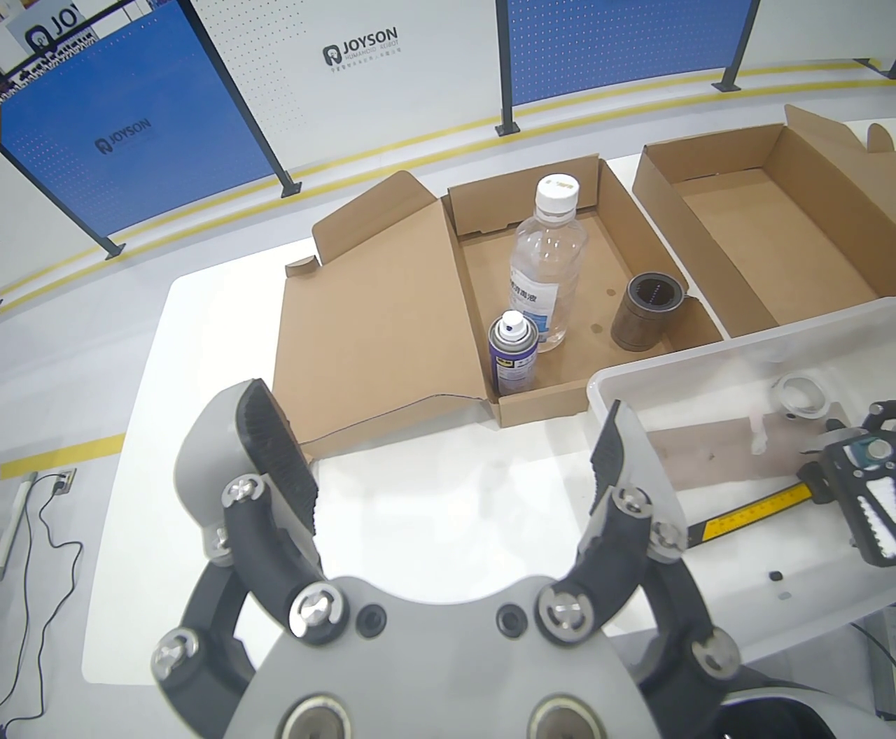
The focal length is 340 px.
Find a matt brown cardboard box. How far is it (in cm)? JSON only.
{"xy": [381, 347], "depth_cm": 38.3}
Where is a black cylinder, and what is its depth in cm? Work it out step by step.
Pixel: (654, 296)
Edges: (622, 348), (666, 275)
Apparent span = sqrt((666 - 622)^2 + (348 - 275)^2) = 85 px
Physical span ≈ 8.2 cm
Depth = focal length * physical span / apparent span = 340 * 8.2 / 85 = 32.8 cm
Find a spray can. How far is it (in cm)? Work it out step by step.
Pixel: (512, 334)
Edges: (489, 352), (536, 352)
Apparent span = 536 - 489 = 47 px
Physical span ≈ 4.1 cm
Depth = focal length * physical span / apparent span = 340 * 4.1 / 47 = 29.7 cm
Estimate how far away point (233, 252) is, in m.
2.063
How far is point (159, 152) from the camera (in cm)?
197.7
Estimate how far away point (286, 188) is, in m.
2.259
